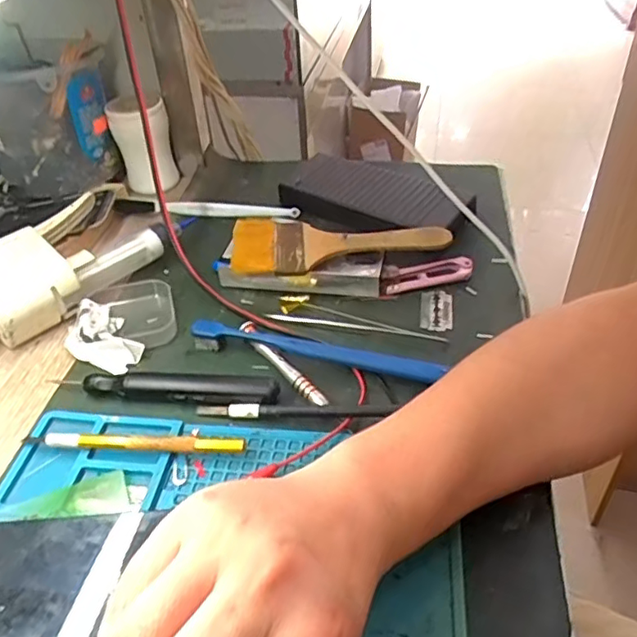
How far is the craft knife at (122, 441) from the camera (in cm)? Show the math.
Opposite edges: (25, 440), (247, 445)
Actual size across the line of sight ≈ 12.8 cm
Size in the image = sqrt((247 - 25)^2 + (445 - 440)^2) = 222 px
Focal length ≈ 590 px
Depth = focal length * actual size / size in the image = 590 * 12.8 / 222 = 34.0 cm
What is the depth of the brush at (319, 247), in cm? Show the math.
Opposite edges: (232, 243), (450, 243)
Actual size across the line of sight ≈ 16.5 cm
Size in the image = 450 - 232 = 218 px
Depth = focal length * actual size / size in the image = 590 * 16.5 / 218 = 44.7 cm
